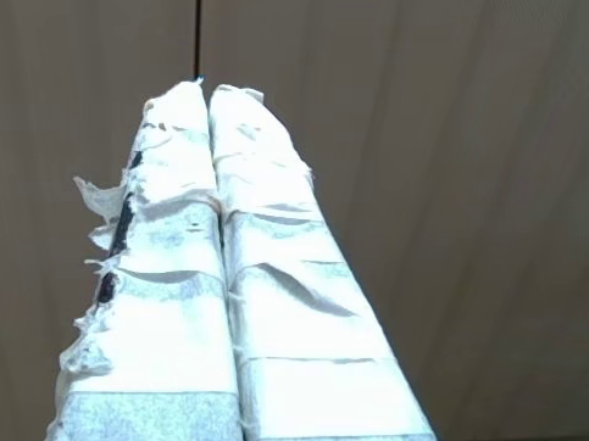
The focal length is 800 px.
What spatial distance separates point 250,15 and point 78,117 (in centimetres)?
10.8

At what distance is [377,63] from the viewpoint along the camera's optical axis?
1.406 feet

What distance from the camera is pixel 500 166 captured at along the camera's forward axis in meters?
0.507

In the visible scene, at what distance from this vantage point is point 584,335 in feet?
2.197

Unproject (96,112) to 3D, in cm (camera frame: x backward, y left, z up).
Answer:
(-41.6, 10.7, 5.8)

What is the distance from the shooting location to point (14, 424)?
0.649 meters

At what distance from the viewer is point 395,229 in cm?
53.6

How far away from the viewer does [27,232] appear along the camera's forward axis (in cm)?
47.5

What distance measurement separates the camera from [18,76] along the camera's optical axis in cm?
38.7

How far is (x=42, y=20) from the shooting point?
1.200ft

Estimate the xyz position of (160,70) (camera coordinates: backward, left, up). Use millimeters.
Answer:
(-404, 70, 78)

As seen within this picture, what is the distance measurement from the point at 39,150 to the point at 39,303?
0.484ft

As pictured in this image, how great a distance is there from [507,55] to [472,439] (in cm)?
45.3

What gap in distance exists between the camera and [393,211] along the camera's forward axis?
0.523 meters

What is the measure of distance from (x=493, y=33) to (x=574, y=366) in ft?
1.213

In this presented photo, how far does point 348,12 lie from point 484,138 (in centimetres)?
13.1

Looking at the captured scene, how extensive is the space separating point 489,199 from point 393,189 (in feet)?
0.211

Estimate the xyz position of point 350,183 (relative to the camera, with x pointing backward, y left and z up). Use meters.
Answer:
(-0.496, -0.031, 0.023)
